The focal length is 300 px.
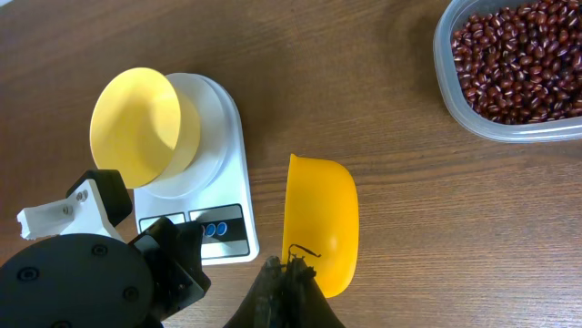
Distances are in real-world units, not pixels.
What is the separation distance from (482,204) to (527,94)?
0.10 metres

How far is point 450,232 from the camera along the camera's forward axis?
260mm

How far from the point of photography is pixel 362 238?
0.938 feet

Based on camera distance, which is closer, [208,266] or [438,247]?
[438,247]

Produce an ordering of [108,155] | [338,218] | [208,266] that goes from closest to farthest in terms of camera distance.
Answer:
[338,218] → [108,155] → [208,266]

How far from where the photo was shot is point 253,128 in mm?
338

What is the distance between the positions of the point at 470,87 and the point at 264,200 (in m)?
0.22

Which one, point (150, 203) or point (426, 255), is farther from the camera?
point (150, 203)

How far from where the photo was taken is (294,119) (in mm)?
322

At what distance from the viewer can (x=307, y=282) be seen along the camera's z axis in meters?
0.07

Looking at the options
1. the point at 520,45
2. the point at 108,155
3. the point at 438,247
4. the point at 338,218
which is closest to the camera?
the point at 338,218

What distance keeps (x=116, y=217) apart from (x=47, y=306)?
0.433 ft

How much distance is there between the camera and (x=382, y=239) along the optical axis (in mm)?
279

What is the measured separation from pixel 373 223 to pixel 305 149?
0.10 m

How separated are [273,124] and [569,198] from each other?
27.0cm

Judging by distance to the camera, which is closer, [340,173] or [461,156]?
[340,173]

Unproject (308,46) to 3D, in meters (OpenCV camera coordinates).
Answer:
(0.022, -0.129, 0.324)

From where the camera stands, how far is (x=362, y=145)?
294mm

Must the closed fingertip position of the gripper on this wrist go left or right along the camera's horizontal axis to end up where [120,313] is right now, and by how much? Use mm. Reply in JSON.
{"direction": "left", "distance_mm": 70}

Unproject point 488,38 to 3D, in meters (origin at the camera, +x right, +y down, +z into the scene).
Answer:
(0.152, -0.095, 0.222)

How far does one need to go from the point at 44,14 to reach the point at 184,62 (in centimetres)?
32.6

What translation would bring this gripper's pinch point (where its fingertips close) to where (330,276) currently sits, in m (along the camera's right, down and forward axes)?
(0.017, 0.009, 0.020)

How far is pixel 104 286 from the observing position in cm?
12.7

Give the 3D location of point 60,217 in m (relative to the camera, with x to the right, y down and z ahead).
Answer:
(-0.166, 0.039, 0.213)

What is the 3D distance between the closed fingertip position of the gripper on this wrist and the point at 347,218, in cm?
3.7

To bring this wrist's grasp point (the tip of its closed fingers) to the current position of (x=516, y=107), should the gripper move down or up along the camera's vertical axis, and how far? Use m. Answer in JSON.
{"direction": "up", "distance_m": 0.076}

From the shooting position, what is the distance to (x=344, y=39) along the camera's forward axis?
12.26 inches
